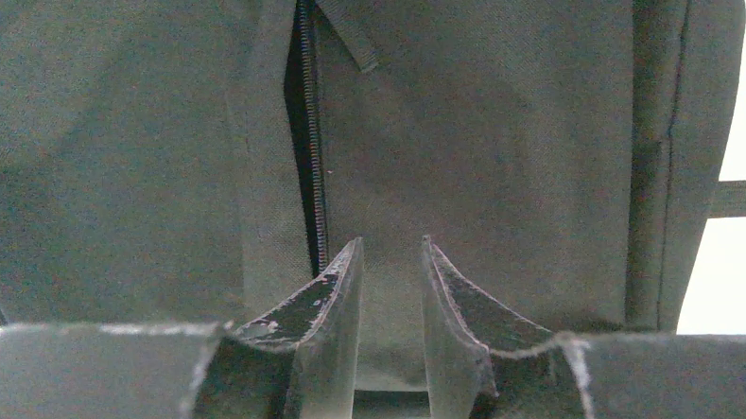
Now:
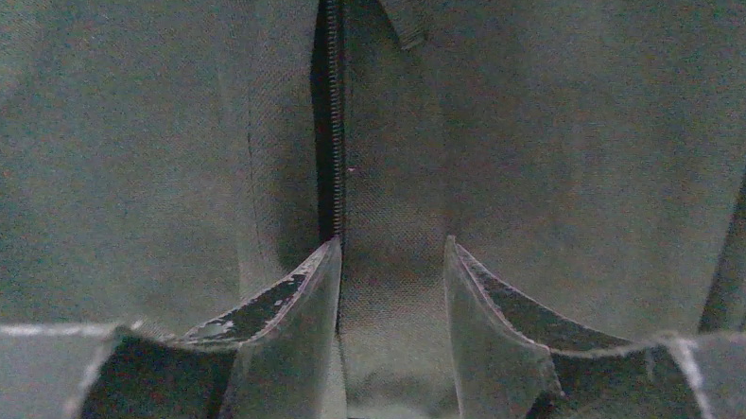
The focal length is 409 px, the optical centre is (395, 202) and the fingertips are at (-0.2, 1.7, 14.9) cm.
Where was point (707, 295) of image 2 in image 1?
[627, 257]
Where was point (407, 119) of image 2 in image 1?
[369, 128]
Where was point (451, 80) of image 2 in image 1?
[402, 95]
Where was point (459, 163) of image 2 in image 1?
[414, 162]
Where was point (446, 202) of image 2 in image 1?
[407, 194]
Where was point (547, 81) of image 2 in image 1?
[474, 93]
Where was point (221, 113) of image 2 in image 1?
[230, 132]
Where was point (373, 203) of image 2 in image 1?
[347, 197]
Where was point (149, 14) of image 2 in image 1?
[174, 68]
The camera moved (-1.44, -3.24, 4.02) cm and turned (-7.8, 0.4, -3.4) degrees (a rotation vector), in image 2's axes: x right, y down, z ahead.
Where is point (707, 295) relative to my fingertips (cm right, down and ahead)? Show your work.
Match in image 1: (627, 257)
Lens distortion: small
Corrected for the turn = (627, 257) rotated by (7.8, -0.4, 3.4) degrees = (619, 214)
Shift in x = 619 - 707 = -88 px
Pixels from centre = 619 - 395 = 224 px
Depth = (focal length × move right - pixels from centre × move ahead) / shift = (409 × (-1.44) - 224 × 4.02) / (-88) = (-588.96 - 900.48) / (-88) = -1489.44 / (-88) = 16.9 cm
Right of the camera ≈ 13.1 cm
Down from the camera ≈ 3.9 cm
From the fingertips = (right, down, depth) - fingertips = (13.1, 3.9, 16.9) - (-0.2, 1.7, 14.9) = (13.3, 2.2, 2.0) cm
Between the fingers? no
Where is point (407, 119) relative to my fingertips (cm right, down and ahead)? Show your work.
Match in image 1: (369, 128)
Lens distortion: small
Corrected for the turn = (369, 128) rotated by (7.8, -0.4, 3.4) degrees = (371, 67)
Shift in y = 67 - 119 = -52 px
Pixels from centre = 67 - 202 = -135 px
Depth = (focal length × move down - pixels from centre × move ahead) / shift = (409 × (-3.24) - (-135) × 4.02) / (-52) = (-1325.16 - (-542.7)) / (-52) = -782.46 / (-52) = 15.0 cm
Right of the camera = (x - centre x) × depth / focal length = (407 - 395) × 15.0 / 409 = 0.4 cm
Down from the camera = (y - centre y) × depth / focal length = (119 - 202) × 15.0 / 409 = -3.0 cm
From the fingertips = (right, down, depth) - fingertips = (0.4, -3.0, 15.0) - (-0.2, 1.7, 14.9) = (0.6, -4.7, 0.1) cm
Between the fingers? no
